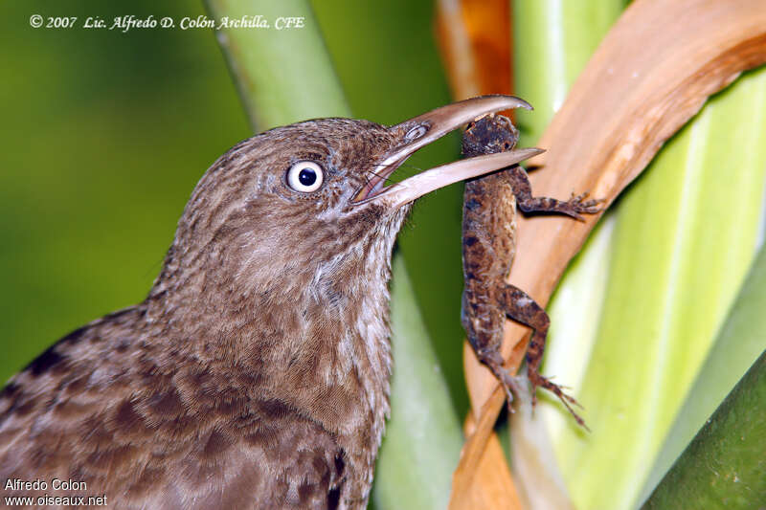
From this vantage point, how far off is the brown lizard @ (499, 255)?
1) 34.3 cm
2) 17.0 cm
-> 2
